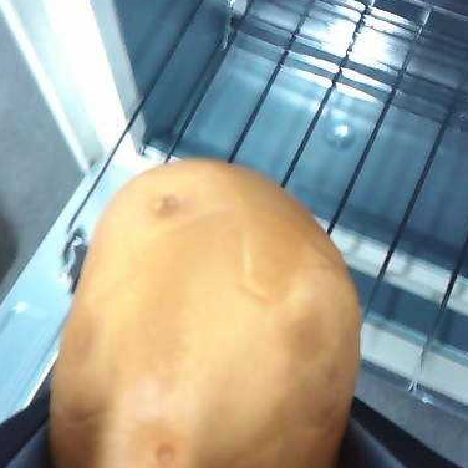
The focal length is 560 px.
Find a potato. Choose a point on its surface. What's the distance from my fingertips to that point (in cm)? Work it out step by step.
Where the fingertips would meet: at (204, 397), depth ≈ 13.4 cm
Potato: at (204, 371), depth ≈ 8.2 cm
Forward = object depth - fingertip depth = 8.2 - 13.4 = -5.2 cm
Right of the fingertips ≈ 0.0 cm
Down from the fingertips ≈ -1.4 cm
Straight-line distance = sqrt(forward^2 + right^2 + down^2) = sqrt((-5.2)^2 + 0.0^2 + (-1.4)^2) = 5.4 cm
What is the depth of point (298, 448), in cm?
8.9
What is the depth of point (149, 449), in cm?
8.1
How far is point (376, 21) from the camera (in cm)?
25.7
